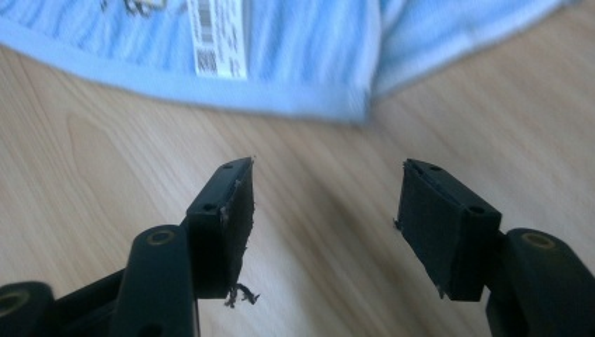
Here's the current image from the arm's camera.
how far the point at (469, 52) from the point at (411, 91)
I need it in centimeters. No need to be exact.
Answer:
3 centimeters.
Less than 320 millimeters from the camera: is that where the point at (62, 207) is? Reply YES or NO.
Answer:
YES.
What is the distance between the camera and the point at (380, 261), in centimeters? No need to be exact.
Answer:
13 centimeters.
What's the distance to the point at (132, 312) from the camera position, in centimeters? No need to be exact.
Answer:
5 centimeters.
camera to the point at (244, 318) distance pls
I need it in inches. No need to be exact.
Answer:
5 inches.
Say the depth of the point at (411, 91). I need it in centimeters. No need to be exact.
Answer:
14 centimeters.
